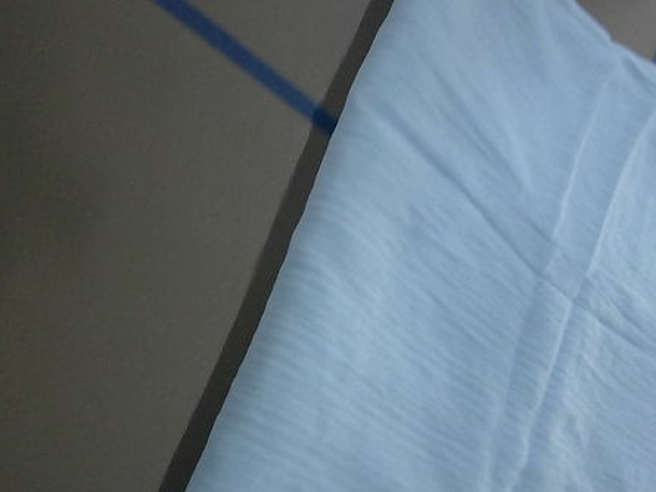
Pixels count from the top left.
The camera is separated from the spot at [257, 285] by 25 cm.
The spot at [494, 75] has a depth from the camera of 33 cm.
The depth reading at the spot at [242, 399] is 25 cm.
